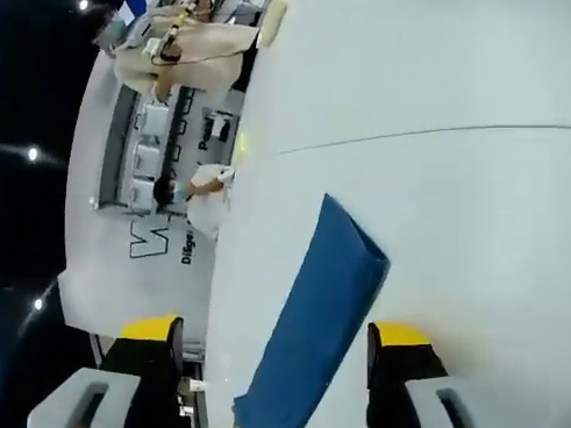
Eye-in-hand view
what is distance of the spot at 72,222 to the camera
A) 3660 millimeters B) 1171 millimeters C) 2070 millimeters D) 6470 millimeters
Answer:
C) 2070 millimeters
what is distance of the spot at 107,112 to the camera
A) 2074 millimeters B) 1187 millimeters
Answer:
A) 2074 millimeters
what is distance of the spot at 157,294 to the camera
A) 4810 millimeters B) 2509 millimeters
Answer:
B) 2509 millimeters
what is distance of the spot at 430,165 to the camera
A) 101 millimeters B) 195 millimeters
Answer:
A) 101 millimeters
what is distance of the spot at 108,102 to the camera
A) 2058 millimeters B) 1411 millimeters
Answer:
A) 2058 millimeters
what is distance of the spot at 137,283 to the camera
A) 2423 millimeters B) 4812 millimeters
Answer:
A) 2423 millimeters
